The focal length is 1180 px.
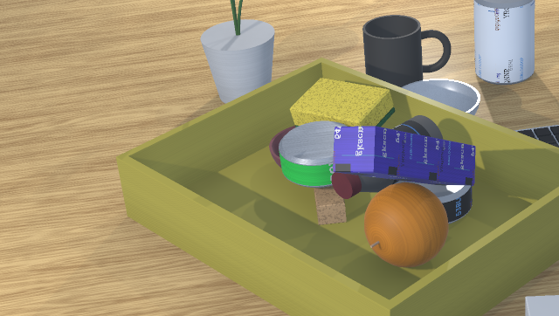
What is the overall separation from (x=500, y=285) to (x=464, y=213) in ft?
0.458

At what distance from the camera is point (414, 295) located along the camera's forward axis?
999mm

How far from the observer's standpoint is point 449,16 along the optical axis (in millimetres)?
1665

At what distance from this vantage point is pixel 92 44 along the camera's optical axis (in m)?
1.700

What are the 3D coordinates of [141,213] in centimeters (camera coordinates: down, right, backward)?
(5.9, -14.6, -126.1)

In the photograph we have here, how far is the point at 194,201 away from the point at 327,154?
151 mm

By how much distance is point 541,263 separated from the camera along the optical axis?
3.685 feet

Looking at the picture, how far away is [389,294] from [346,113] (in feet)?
0.787

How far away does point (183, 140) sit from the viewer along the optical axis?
129.7 cm

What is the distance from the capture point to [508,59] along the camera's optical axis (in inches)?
56.90

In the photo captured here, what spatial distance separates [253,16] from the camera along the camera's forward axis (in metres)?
1.733

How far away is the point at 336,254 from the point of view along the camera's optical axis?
1.183m

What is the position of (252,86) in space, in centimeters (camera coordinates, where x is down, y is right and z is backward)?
(-8.9, -3.3, -147.3)

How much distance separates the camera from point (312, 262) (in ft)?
3.450

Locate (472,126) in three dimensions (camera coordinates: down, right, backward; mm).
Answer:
(-34, 205, -1247)

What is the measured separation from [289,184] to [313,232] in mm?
102
